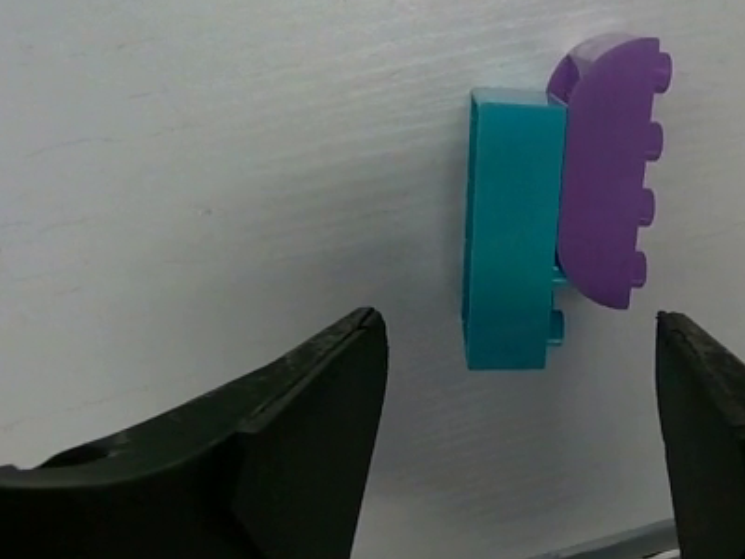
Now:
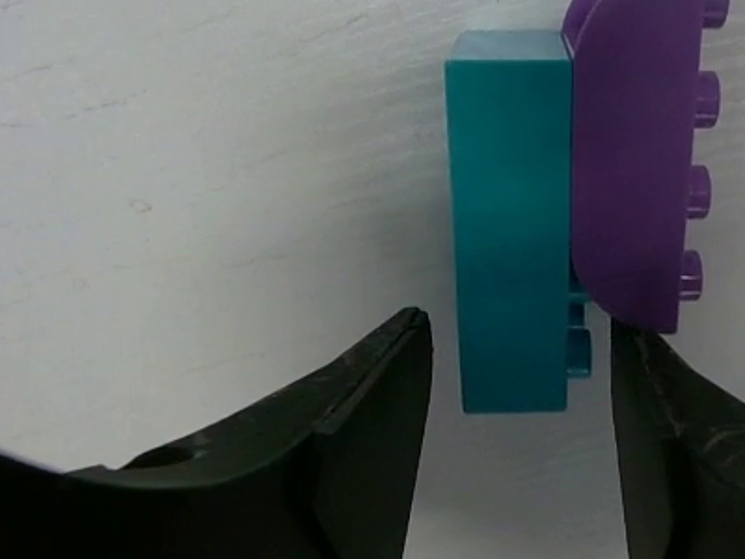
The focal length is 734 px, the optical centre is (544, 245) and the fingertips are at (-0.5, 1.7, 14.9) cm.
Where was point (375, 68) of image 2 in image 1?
[403, 110]
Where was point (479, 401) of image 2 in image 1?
[481, 360]
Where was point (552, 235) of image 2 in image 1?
[543, 235]
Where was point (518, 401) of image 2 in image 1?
[510, 361]
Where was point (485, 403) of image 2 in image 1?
[485, 362]
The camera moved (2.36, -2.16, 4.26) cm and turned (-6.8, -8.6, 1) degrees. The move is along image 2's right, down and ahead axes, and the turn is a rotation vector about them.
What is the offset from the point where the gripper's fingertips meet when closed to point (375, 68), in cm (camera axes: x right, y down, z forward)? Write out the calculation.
Match in image 1: (403, 110)
Lens distortion: small
With the camera's turn undone = (403, 110) rotated by (6.8, 8.6, -1) degrees = (509, 22)
Parallax in x = 509 − 375 = 134 px
Pixels from centre = 509 − 544 = -35 px
Depth = (focal length × move right − pixels from centre × move ahead) / parallax = (734 × 2.36 − (-35) × 4.26) / 134 = (1732.24 − (-149.1)) / 134 = 1881.34 / 134 = 14.0 cm
Right of the camera = (x − centre x) × depth / focal length = (375 − 544) × 14.0 / 734 = -3.2 cm
Down from the camera = (y − centre y) × depth / focal length = (68 − 245) × 14.0 / 734 = -3.4 cm
Offset = (right, down, depth) − fingertips = (-3.2, -3.4, 14.0) − (-0.5, 1.7, 14.9) = (-2.7, -5.1, -0.9) cm
Is that point where the fingertips would close? no
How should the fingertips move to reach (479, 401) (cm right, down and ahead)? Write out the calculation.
Match in image 1: (481, 360)
Lens distortion: small
With the camera's turn undone = (481, 360) rotated by (6.8, 8.6, -1) degrees = (593, 272)
Parallax in y = 272 − 401 = -129 px
Pixels from centre = 272 − 245 = 27 px
Depth = (focal length × move down − pixels from centre × move ahead) / parallax = (734 × (-2.16) − 27 × 4.26) / (-129) = (-1585.44 − 115.02) / (-129) = -1700.46 / (-129) = 13.2 cm
Right of the camera = (x − centre x) × depth / focal length = (479 − 544) × 13.2 / 734 = -1.2 cm
Down from the camera = (y − centre y) × depth / focal length = (401 − 245) × 13.2 / 734 = 2.8 cm
Offset = (right, down, depth) − fingertips = (-1.2, 2.8, 13.2) − (-0.5, 1.7, 14.9) = (-0.7, 1.1, -1.7) cm
Is that point where the fingertips would close? yes
